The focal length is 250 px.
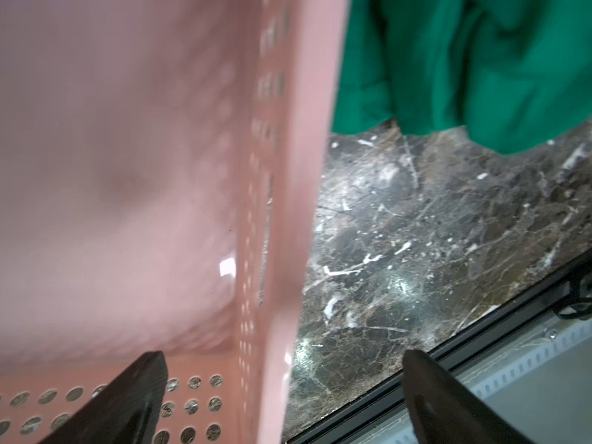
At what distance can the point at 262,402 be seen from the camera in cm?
10.3

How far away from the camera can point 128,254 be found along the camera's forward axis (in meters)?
0.15

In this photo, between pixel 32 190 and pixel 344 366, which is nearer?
pixel 32 190

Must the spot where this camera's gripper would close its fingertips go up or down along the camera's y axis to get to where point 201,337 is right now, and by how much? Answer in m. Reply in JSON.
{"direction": "down", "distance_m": 0.032}

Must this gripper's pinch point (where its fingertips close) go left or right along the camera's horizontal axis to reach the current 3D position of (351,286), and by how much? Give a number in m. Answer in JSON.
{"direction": "right", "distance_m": 0.049}

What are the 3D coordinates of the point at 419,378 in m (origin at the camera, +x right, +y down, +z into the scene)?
(0.041, 0.049, 0.086)

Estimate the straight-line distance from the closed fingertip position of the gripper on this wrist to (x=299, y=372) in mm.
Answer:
153

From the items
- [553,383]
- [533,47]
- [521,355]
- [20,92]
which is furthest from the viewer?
[553,383]

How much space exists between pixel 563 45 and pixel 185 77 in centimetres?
14.7

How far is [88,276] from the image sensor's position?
14.7cm

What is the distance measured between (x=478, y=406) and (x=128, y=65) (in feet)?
0.59

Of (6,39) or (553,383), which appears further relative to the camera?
(553,383)

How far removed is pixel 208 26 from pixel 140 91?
0.147ft

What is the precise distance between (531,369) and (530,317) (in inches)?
3.42

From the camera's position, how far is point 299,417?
25.2 cm

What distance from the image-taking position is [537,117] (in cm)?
10.6

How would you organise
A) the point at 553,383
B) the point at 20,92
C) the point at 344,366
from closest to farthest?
1. the point at 20,92
2. the point at 344,366
3. the point at 553,383

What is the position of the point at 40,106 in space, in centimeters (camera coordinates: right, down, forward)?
(-12.3, -5.2, 11.2)

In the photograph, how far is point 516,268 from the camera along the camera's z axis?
24.2 cm

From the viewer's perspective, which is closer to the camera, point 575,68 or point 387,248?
point 575,68

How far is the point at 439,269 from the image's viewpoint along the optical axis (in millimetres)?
219

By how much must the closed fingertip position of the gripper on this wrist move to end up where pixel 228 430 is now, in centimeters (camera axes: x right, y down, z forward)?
(-3.6, 6.8, 5.4)

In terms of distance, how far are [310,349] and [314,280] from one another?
68 mm

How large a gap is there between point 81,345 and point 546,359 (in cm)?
47.2

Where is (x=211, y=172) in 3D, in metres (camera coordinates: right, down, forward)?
(-0.050, -0.027, 0.143)

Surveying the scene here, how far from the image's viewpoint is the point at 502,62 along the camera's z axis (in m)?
0.09

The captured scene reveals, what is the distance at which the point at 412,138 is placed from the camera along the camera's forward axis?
6.56 inches
